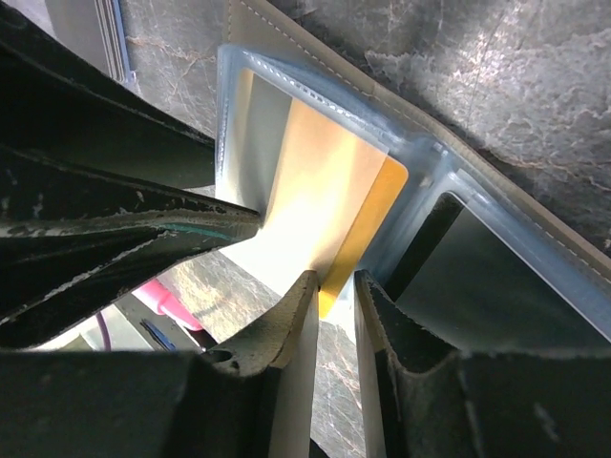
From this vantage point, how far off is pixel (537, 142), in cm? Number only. 8.8
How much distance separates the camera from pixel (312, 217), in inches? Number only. 5.4
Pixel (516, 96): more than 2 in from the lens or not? yes
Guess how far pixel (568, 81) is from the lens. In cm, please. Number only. 7.8
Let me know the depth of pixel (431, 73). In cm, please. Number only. 9.9
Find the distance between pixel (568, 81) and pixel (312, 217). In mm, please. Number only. 81
